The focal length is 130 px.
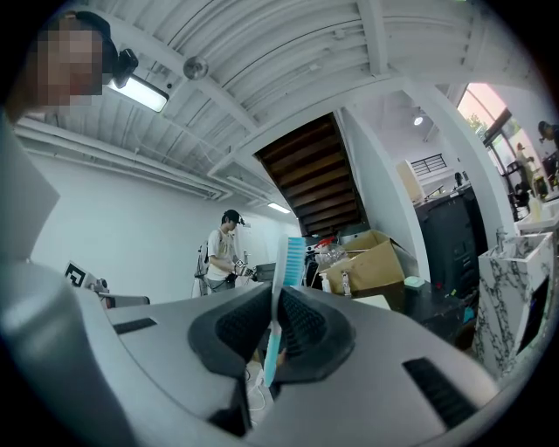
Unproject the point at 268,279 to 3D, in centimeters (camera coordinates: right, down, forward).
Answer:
(-9.2, 62.6, 131.6)

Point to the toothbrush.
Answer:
(289, 258)

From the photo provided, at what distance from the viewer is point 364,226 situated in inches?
67.61

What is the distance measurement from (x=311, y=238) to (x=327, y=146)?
141.7 centimetres

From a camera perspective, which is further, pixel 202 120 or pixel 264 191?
pixel 264 191

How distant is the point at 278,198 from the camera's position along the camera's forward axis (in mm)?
3827

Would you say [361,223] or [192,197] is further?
[361,223]

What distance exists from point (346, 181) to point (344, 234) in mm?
1010

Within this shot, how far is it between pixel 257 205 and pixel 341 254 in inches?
117.36

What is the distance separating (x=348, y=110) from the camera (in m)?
1.172

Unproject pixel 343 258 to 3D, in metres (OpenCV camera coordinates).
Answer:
(0.558, 0.325, 1.022)

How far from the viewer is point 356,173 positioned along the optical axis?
2197mm

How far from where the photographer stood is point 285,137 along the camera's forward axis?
1.808m

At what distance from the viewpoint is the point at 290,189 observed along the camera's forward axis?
2460 millimetres

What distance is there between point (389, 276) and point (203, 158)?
2759mm

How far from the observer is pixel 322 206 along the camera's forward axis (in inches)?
101.76

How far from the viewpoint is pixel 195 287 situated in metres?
1.243

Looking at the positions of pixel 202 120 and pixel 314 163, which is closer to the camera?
pixel 202 120
